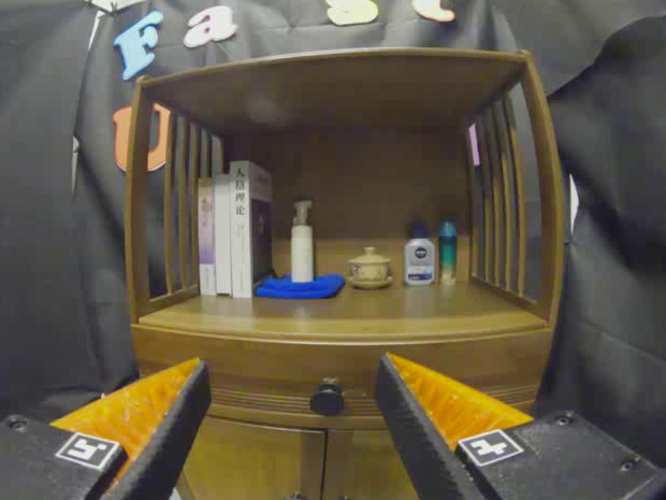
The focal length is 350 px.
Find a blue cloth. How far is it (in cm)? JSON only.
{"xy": [301, 287], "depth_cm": 59.0}
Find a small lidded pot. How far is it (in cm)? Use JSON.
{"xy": [370, 267], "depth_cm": 63.1}
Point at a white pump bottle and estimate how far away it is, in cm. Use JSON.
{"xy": [302, 242], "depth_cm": 69.0}
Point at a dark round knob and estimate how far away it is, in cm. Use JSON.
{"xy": [327, 396], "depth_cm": 31.3}
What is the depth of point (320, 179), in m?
0.735
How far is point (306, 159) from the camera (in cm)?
74.2
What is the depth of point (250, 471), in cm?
36.3
